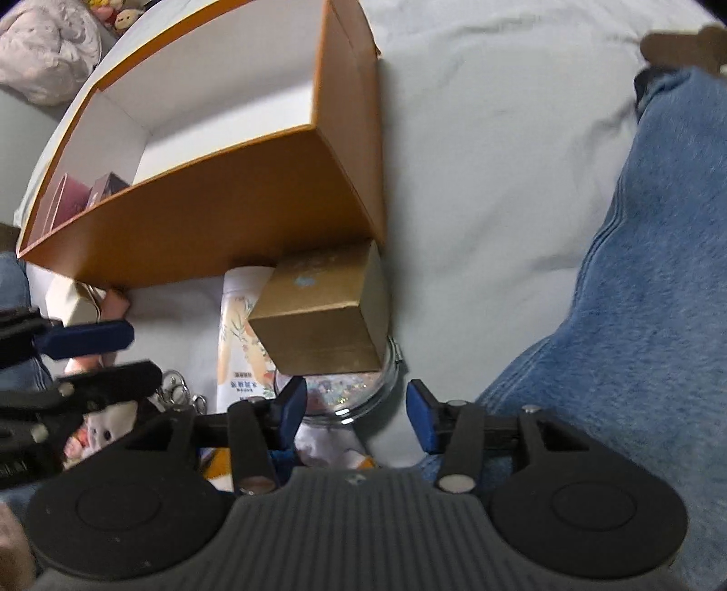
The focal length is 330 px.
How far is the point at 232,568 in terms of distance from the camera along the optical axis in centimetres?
3.5

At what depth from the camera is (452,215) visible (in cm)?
19.2

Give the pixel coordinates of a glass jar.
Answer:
(363,395)

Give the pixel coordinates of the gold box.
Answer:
(317, 318)

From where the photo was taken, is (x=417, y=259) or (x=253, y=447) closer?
(x=253, y=447)

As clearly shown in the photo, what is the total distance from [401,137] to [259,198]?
129 mm

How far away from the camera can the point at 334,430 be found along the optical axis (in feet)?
0.517

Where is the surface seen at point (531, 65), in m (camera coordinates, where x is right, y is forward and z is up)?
(0.143, 0.199, 0.198)

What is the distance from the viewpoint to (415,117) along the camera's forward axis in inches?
8.56

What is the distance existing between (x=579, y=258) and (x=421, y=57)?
213 millimetres

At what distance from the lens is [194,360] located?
0.219 m

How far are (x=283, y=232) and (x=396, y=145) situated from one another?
0.358 feet

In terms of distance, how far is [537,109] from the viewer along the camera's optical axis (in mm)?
190

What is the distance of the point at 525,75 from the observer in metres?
0.199

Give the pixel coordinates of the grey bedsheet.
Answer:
(500,159)

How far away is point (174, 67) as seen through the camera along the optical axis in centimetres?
22.9

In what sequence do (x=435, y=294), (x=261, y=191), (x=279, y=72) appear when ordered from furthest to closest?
(x=279, y=72) → (x=435, y=294) → (x=261, y=191)

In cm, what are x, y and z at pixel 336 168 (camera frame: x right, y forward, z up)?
(-0.9, 12.1, 5.2)

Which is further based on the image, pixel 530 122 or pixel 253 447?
pixel 530 122

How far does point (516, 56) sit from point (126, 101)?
38.6 centimetres
